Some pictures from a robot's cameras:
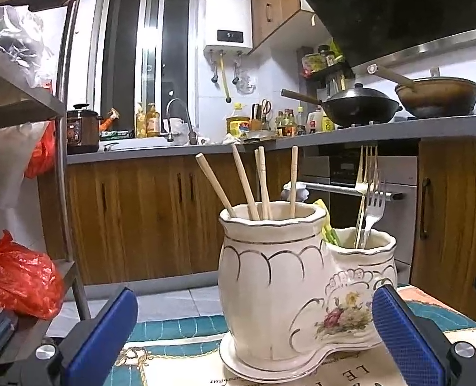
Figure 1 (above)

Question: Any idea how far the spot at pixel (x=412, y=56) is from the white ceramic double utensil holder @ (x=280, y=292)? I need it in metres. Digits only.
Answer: 1.378

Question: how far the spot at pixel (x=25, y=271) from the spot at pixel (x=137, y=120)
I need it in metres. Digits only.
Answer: 1.737

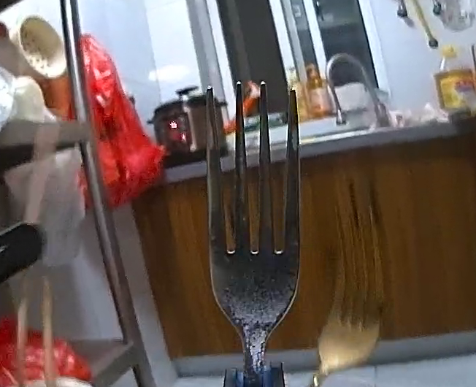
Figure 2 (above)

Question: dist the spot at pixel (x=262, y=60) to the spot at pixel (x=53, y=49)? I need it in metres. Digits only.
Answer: 1.156

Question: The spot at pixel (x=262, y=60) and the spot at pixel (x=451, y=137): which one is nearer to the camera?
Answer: spot at pixel (x=451, y=137)

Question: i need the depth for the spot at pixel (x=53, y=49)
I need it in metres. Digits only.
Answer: 1.207

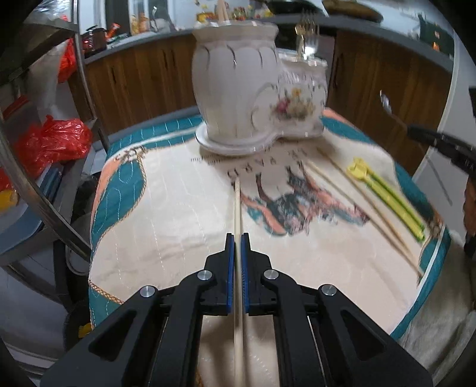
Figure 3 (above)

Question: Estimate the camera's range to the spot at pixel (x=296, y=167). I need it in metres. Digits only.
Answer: 0.203

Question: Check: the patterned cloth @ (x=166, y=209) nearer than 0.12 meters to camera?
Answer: nope

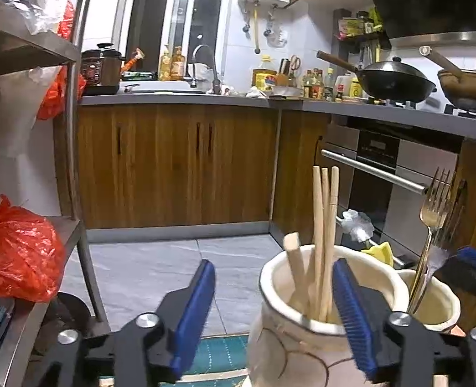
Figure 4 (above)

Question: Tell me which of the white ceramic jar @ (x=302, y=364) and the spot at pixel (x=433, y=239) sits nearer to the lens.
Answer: white ceramic jar @ (x=302, y=364)

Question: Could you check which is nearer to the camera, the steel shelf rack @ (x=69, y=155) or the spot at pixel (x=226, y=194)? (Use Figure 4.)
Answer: steel shelf rack @ (x=69, y=155)

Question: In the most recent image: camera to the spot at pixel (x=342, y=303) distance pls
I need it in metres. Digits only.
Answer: 0.099

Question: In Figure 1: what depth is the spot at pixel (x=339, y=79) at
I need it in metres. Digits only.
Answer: 1.611

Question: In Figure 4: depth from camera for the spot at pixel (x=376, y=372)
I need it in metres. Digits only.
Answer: 0.058

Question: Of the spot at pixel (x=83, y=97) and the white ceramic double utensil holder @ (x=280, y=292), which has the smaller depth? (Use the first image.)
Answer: white ceramic double utensil holder @ (x=280, y=292)

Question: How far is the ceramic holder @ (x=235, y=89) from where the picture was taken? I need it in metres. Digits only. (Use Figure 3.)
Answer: 0.141

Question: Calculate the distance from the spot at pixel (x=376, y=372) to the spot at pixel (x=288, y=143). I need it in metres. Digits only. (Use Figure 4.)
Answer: 1.376

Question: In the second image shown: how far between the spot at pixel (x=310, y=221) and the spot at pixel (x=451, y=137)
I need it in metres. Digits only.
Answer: 0.530

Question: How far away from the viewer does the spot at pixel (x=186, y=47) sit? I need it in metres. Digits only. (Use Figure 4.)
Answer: 1.850

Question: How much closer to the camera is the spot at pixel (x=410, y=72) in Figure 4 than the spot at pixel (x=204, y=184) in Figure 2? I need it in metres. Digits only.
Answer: 0.660

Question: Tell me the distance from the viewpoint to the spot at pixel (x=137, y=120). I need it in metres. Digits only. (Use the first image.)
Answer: 1.996

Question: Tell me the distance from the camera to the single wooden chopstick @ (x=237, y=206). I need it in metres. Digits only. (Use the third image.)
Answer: 0.165

